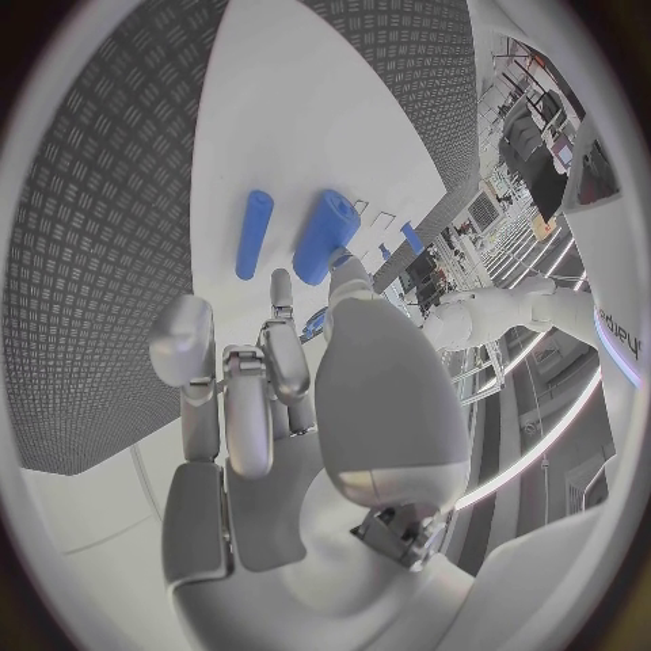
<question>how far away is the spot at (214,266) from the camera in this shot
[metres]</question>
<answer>0.111 m.</answer>
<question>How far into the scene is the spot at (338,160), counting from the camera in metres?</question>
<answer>0.102 m.</answer>
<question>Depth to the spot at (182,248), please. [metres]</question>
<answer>0.089 m.</answer>
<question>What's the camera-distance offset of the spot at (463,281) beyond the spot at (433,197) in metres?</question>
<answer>0.897 m.</answer>
